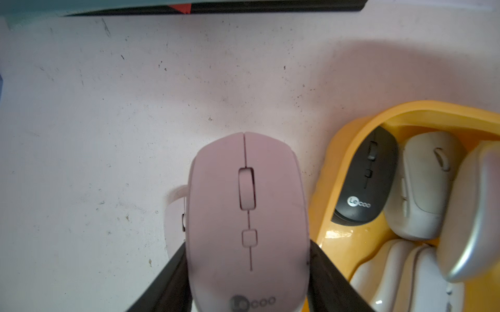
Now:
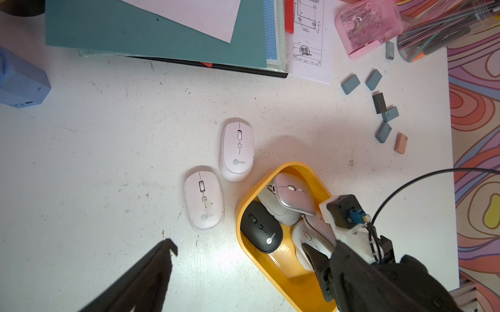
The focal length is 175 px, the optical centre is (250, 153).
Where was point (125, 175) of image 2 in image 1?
[100, 192]
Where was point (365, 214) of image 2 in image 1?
moved
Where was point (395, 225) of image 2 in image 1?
out of view
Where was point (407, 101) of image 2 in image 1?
out of view
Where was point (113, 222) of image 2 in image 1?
[96, 242]
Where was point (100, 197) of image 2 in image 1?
[79, 214]
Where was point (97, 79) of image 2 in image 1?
[43, 62]
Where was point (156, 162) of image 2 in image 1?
[132, 178]
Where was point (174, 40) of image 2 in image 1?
out of view
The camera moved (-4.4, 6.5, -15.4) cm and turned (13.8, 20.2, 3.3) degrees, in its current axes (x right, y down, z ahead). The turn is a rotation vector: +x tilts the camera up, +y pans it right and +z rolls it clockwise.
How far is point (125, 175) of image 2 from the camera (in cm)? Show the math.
Match in image 1: (100, 192)
Lens distortion: small
With the camera's turn undone = (100, 192) rotated by (-13.8, -20.2, -3.3) degrees = (-98, 300)
Shift in x = -98 - 125 = -223 px
Pixels from centre = -98 - 250 = -348 px
Depth = (focal length * move right - pixels from centre * move ahead) / shift = (175 * (-4.4) - (-348) * (-15.4)) / (-223) = (-770 - 5359.2) / (-223) = -6129.2 / (-223) = 27.5 cm
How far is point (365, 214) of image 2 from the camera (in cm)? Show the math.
Match in image 1: it moved, so can't triangulate
Estimated depth ~ 23.0 cm
